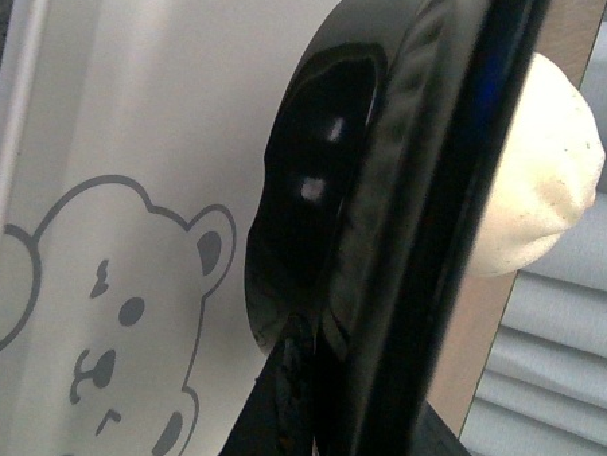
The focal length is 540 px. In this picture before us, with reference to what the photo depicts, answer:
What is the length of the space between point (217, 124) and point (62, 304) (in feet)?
0.242

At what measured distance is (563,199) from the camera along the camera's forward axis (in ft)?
0.382

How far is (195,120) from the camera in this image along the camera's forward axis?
16.0cm

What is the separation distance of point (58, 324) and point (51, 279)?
0.013m

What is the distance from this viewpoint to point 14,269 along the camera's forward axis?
0.113m

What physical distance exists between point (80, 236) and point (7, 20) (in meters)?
0.051

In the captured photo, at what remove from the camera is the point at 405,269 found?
55mm

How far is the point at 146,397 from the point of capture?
6.73 inches

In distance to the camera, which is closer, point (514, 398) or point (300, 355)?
point (300, 355)

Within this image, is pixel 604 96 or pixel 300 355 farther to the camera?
pixel 604 96

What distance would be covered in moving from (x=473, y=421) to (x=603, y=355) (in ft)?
0.299

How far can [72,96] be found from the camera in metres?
0.115

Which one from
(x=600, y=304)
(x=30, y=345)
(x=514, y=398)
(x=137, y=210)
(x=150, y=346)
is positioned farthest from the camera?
(x=514, y=398)

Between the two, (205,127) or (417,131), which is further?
(205,127)

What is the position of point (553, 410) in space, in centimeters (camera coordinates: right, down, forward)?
(15.5, 11.3, 34.6)

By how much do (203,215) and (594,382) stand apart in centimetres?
27.5

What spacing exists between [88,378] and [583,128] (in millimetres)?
136

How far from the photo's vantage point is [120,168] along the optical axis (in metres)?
0.135

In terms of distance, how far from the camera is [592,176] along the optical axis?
120 mm

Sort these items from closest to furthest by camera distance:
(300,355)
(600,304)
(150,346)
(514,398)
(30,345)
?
(300,355)
(30,345)
(150,346)
(600,304)
(514,398)

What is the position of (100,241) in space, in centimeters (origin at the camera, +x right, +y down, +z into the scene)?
(-5.2, 0.3, 13.5)

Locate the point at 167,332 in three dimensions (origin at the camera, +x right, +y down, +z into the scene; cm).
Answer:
(-4.4, 3.4, 17.3)

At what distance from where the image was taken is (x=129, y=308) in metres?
0.153
